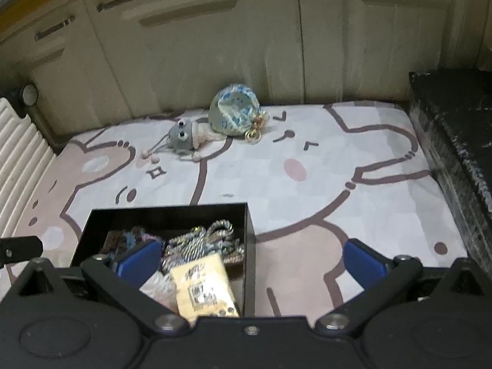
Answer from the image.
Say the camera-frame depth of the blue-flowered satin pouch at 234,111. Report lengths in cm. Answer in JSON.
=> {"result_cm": 46.3}
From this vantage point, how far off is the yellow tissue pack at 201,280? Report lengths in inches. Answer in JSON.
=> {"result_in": 9.5}
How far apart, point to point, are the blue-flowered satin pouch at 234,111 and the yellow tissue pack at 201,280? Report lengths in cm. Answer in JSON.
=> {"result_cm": 29.8}
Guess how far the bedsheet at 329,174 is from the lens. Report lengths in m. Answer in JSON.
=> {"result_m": 0.381}
